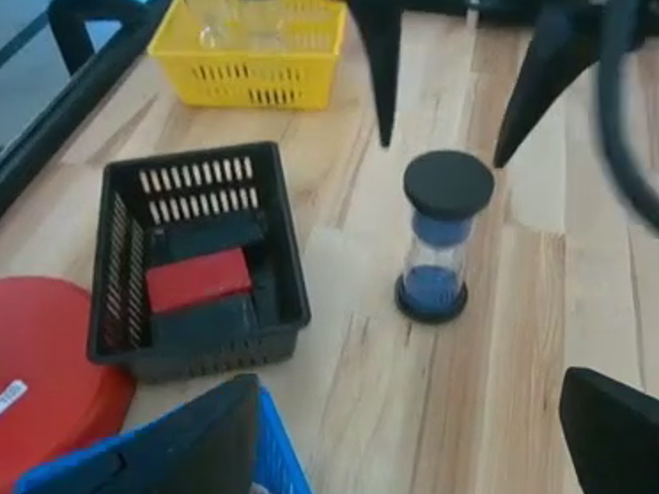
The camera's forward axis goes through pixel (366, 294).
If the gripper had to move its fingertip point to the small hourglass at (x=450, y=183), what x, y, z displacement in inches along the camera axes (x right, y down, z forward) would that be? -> [1.3, -3.0, 7.1]
